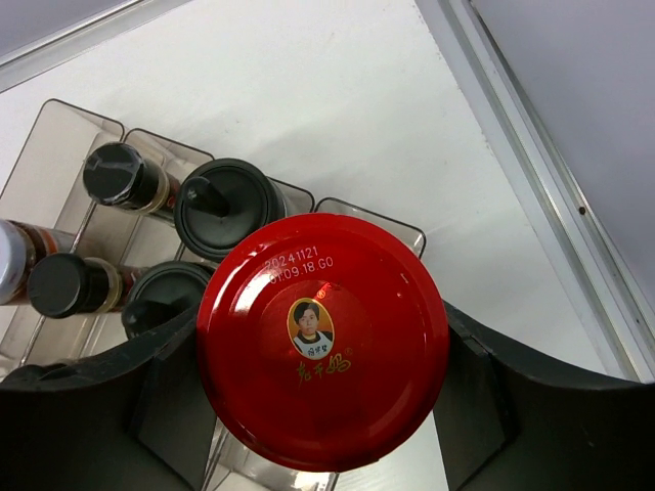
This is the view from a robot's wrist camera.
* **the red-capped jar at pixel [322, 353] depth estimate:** 101 mm.
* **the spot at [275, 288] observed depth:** 103 mm.
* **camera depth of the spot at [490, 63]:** 338 mm.
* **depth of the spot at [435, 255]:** 319 mm.
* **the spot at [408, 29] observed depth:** 349 mm.
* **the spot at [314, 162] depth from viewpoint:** 343 mm.
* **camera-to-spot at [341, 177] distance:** 338 mm.
